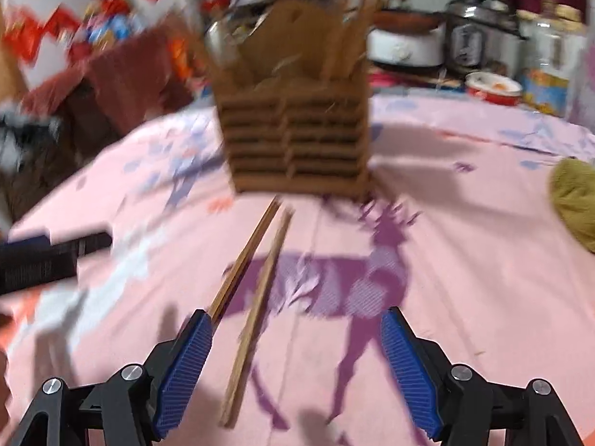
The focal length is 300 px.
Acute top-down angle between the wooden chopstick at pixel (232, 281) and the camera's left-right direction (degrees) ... 74
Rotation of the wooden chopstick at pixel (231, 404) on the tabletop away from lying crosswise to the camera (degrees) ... 76
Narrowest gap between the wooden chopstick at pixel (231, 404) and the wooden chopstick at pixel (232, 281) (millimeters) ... 15
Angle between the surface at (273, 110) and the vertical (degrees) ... 3
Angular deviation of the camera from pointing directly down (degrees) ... 51
